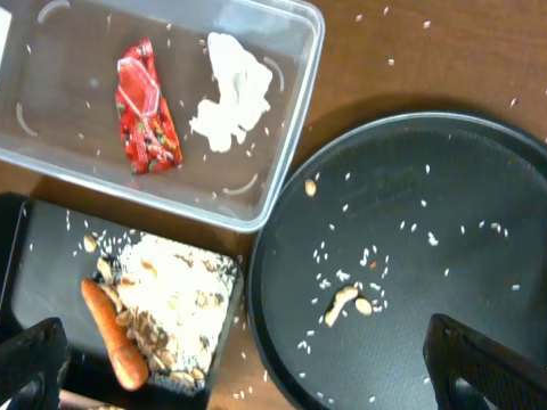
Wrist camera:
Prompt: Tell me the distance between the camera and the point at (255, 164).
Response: ~39.0 centimetres

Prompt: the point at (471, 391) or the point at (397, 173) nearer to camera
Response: the point at (471, 391)

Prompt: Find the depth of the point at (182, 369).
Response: ~40.1 centimetres

